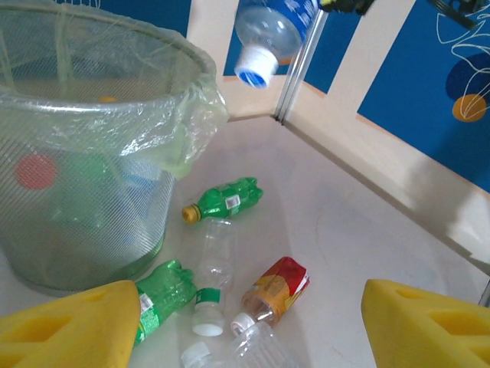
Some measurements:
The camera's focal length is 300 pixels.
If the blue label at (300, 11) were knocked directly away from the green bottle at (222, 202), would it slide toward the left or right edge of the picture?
Right

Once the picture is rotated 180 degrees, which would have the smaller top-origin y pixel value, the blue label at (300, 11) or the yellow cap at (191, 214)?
The yellow cap

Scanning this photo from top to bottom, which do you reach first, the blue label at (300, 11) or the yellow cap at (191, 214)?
The blue label

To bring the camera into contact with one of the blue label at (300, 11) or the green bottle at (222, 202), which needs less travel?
The blue label

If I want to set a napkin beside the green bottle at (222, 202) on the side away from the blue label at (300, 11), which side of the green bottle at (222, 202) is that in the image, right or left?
Left

